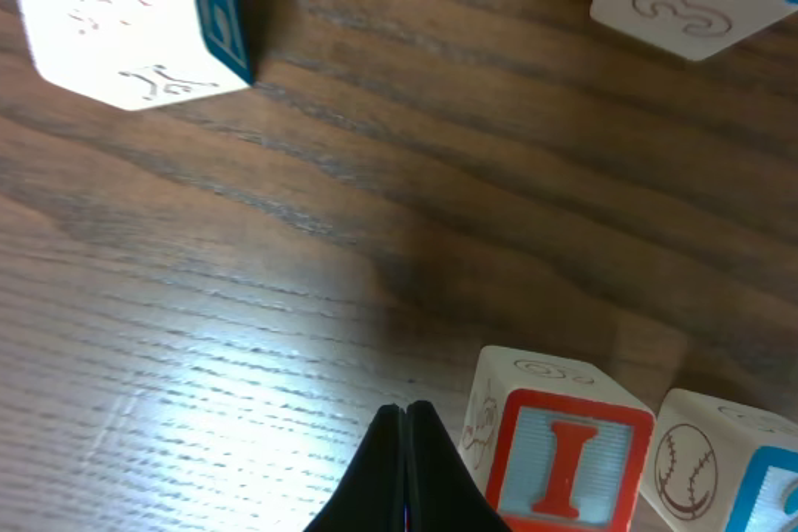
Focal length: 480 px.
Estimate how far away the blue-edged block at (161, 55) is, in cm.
9.0
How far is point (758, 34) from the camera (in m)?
0.113
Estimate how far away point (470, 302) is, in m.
0.120
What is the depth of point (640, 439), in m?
0.092
